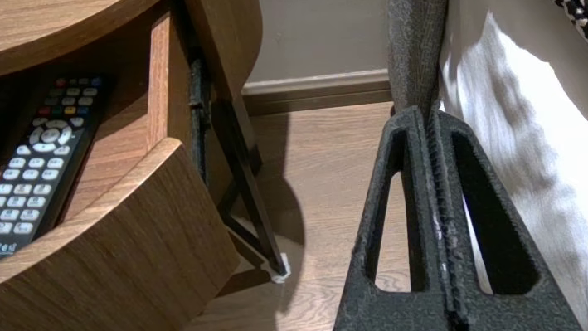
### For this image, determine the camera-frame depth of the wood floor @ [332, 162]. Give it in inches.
39.4

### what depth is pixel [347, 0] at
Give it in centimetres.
86.4

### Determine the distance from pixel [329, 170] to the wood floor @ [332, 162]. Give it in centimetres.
2.1

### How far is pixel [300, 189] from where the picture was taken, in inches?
38.3

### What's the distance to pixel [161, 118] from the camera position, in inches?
14.6

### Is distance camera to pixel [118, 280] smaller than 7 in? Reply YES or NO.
NO

